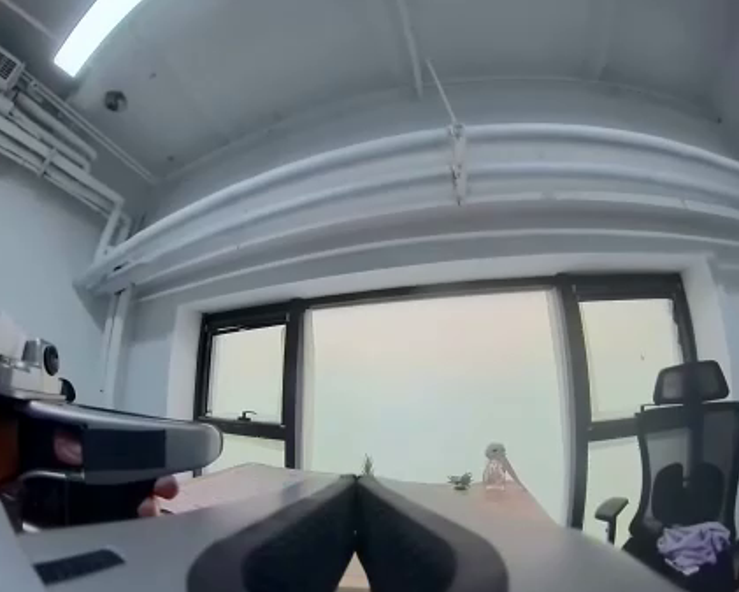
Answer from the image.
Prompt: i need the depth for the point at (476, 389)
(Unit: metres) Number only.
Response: 1.379

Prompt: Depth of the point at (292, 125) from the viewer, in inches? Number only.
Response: 78.2

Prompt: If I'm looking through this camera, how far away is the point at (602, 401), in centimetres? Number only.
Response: 113.6

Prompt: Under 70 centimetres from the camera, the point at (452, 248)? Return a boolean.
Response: false

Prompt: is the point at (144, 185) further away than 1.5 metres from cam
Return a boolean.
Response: true

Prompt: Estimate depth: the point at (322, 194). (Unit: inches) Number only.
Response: 49.1

